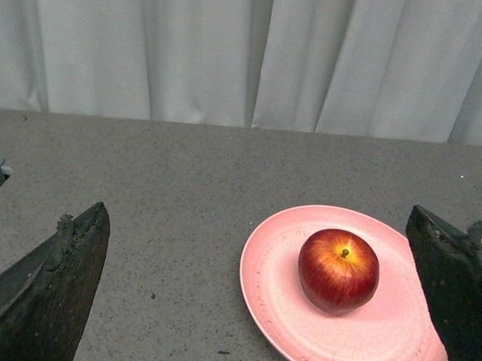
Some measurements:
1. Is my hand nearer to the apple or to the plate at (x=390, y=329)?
The apple.
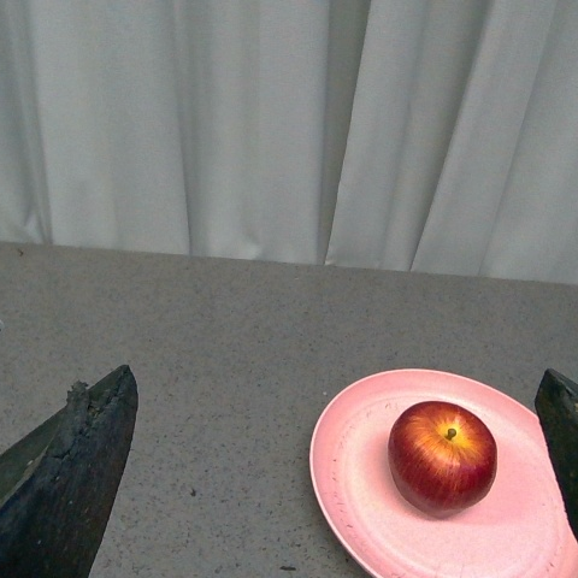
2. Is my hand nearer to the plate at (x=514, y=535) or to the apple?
The apple.
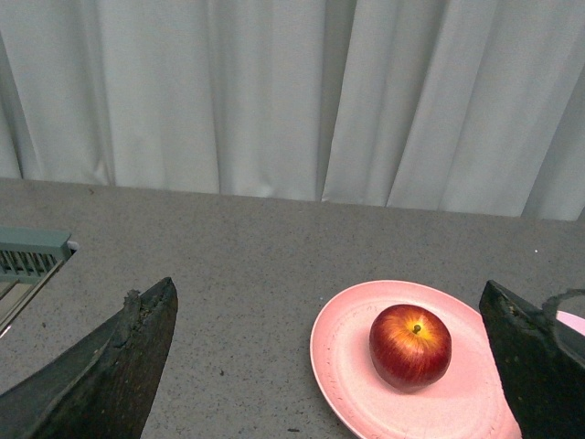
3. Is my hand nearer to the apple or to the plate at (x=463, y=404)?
The apple.
